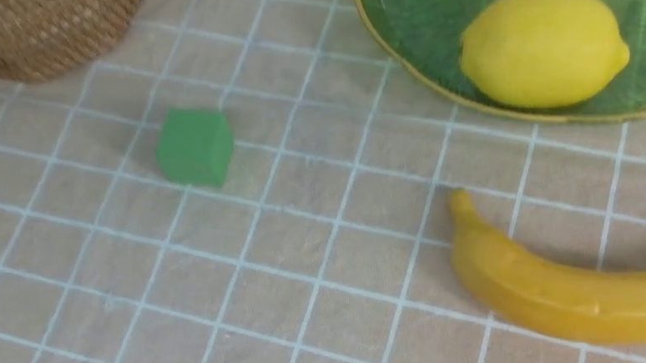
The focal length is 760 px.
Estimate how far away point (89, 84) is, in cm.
51.3
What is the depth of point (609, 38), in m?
0.402
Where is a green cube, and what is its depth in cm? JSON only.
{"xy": [195, 147], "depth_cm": 43.9}
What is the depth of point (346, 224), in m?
0.445
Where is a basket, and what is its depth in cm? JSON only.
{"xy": [13, 15], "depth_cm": 45.0}
